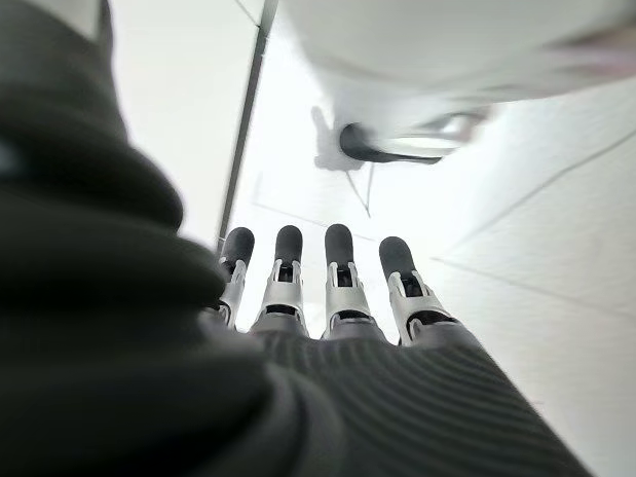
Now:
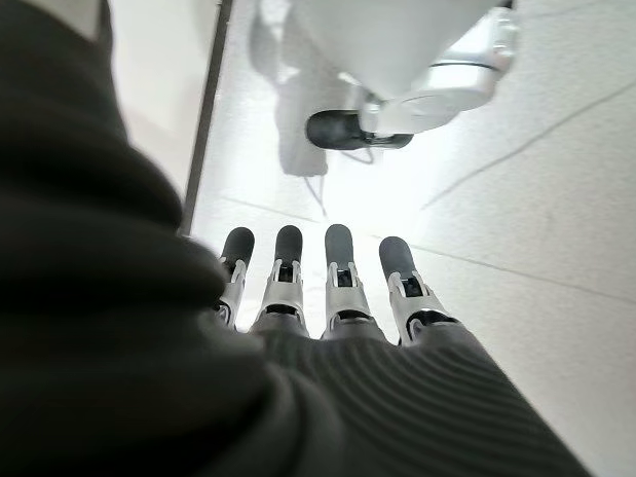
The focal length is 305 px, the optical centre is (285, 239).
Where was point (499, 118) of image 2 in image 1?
[545, 136]
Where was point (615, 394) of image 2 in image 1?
out of view
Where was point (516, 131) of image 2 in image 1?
[563, 149]
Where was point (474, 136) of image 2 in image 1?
[517, 154]
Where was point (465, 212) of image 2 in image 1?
[505, 231]
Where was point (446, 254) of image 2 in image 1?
[483, 273]
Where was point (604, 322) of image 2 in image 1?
out of view
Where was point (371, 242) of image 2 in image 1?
hidden
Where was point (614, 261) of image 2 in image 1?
out of view
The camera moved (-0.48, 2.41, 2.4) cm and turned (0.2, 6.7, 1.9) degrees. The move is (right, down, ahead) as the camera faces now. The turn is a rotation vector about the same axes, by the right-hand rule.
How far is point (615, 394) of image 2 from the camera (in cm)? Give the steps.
Match in image 1: out of view, so can't triangulate
Depth ≈ 50.2 cm
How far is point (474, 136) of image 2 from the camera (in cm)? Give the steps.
Match in image 1: (517, 154)
Lens distortion: small
With the camera's turn undone = (517, 154) rotated by (-0.2, -6.7, -1.9) degrees = (462, 155)
Shift in y = 155 - 136 = 19 px
Pixels from centre = 155 - 239 = -84 px
Depth = (focal length · move down - pixels from centre · move ahead) / shift = (305 · 2.41 - (-84) · 2.4) / 19 = (735.05 - (-201.6)) / 19 = 936.65 / 19 = 49.3 cm
